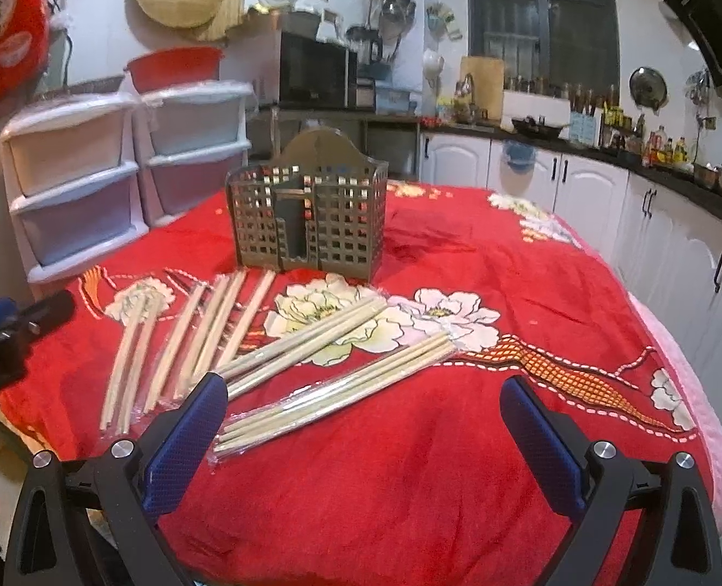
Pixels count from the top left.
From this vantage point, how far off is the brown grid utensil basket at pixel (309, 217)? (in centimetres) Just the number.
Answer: 34.5
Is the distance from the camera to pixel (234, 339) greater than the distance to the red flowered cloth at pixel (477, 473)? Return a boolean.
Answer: True
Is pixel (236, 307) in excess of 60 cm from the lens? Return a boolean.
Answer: False
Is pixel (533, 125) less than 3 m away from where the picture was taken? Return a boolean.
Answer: True
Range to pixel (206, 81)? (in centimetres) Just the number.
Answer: 67.0
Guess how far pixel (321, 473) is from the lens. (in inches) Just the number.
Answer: 6.5
